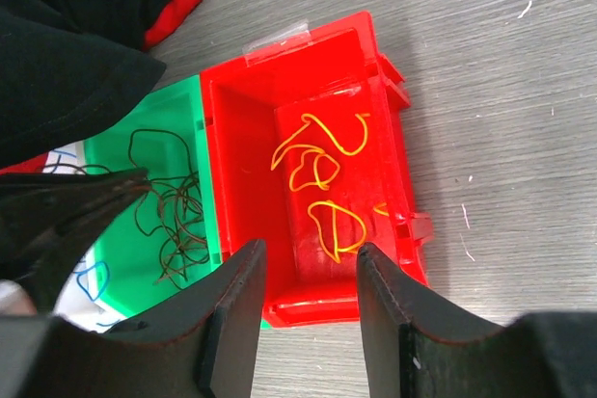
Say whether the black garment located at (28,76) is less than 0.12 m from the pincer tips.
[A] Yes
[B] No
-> B
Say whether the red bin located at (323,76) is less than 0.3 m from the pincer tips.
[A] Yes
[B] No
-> A
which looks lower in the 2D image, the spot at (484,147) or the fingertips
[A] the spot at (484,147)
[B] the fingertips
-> B
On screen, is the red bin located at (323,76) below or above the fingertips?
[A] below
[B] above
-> B
